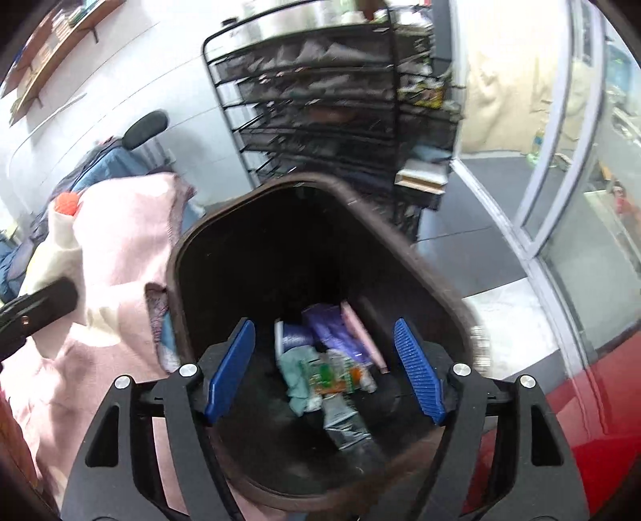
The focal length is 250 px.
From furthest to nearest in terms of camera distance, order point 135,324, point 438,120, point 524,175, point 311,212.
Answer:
point 524,175
point 438,120
point 311,212
point 135,324

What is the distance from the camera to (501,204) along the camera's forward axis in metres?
1.019

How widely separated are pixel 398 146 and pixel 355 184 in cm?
16.2

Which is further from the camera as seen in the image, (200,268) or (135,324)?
(200,268)

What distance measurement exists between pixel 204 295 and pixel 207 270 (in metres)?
0.032

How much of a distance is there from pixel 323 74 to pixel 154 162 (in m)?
1.137

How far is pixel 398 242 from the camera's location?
0.199 metres

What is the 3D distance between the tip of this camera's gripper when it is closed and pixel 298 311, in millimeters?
325

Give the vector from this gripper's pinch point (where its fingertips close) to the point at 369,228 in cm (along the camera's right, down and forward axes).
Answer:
(3.9, -6.4, 9.1)

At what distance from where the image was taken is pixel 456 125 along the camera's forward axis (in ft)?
1.063

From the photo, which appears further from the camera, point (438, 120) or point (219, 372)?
point (438, 120)

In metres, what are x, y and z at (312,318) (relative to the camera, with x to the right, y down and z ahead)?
(-0.022, 0.105, 0.426)

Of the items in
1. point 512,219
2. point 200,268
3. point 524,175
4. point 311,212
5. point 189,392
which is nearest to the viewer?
point 189,392

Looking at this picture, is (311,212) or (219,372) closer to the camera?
(219,372)

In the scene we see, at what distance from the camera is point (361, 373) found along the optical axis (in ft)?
1.168

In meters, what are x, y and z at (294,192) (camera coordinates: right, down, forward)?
(-0.036, -0.078, 0.284)

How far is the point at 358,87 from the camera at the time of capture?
0.365m

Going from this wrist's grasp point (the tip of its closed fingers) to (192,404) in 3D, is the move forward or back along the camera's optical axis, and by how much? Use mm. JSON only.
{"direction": "back", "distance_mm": 72}

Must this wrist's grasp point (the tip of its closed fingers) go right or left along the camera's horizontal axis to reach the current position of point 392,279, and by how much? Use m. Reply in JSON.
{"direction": "right", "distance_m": 0.062}

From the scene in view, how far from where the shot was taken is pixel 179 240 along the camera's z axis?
24.3 centimetres

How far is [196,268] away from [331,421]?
252 mm

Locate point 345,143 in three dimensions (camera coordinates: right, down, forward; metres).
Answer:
(0.046, -0.254, 0.501)

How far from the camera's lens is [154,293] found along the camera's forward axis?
17.2 cm

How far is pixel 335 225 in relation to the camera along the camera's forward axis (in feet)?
0.941

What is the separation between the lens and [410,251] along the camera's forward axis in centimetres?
19.1

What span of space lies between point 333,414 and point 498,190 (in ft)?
4.541

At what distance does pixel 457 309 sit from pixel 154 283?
0.792ft
